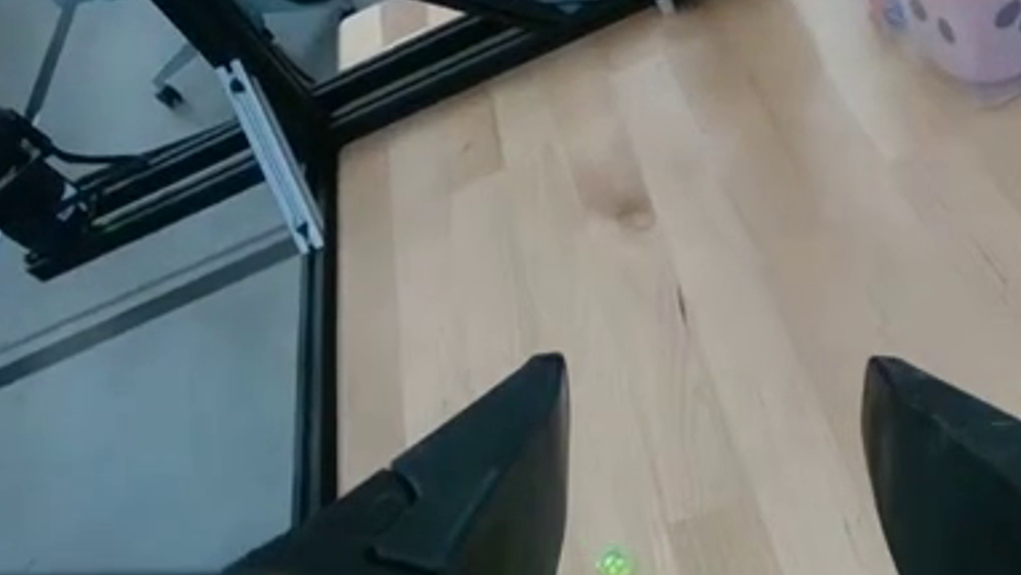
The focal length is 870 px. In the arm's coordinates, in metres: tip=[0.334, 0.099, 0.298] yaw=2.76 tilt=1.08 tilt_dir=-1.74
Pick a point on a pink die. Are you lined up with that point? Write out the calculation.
Pink die: pixel (990, 22)
Spot straight below the gripper: below the image
Error right in the image ≈ 0.098 m
Error up in the image ≈ 0.346 m
Image right, in the arm's axes = (cos(yaw), sin(yaw)) = (cos(2.76), sin(2.76)) = (-0.928, 0.372)
Image up, in the arm's axes = (-sin(yaw), cos(yaw)) = (-0.372, -0.928)
Move = error right × image right + error up × image up = 0.098 × (-0.928, 0.372) + 0.346 × (-0.372, -0.928) = (-0.220, -0.285) m
Target = tip + move = (0.334, 0.099) + (-0.220, -0.285) = (0.114, -0.186) m
Distance to move = √((-0.220)² + (-0.285)²) = 0.360 m
Lined up (within 0.02 m)? 0.360 ≥ 0.02, so no
